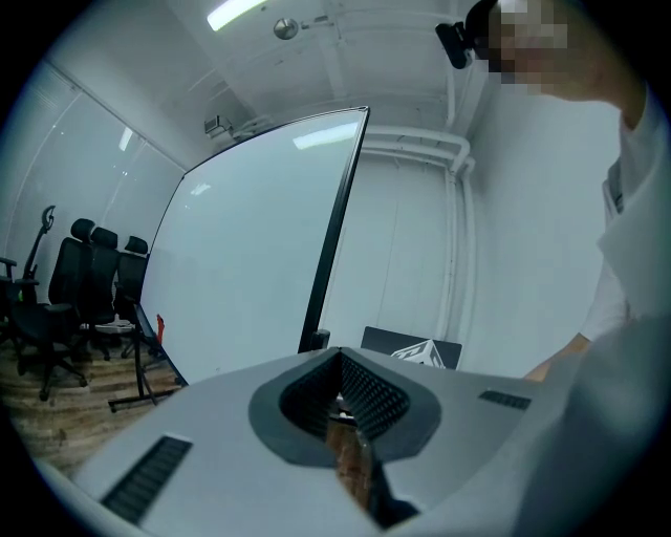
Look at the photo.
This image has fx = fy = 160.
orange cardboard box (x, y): not visible
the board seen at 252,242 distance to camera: 31.1 cm
